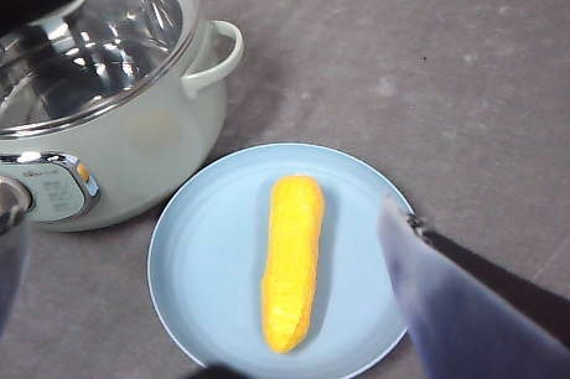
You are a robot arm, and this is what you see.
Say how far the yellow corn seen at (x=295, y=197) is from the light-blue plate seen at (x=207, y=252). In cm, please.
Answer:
About 8.2 centimetres
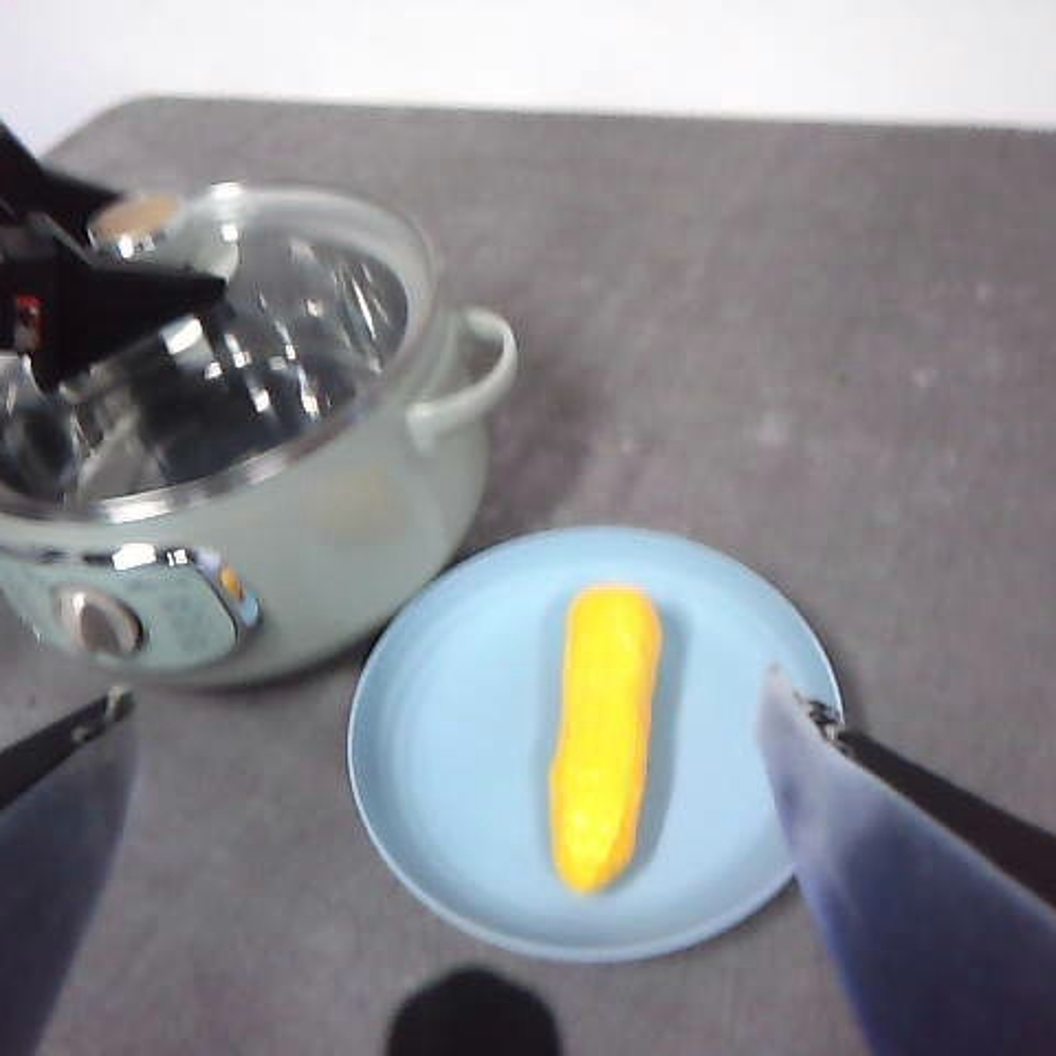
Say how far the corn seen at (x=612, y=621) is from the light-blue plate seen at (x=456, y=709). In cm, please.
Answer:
About 8.1 centimetres
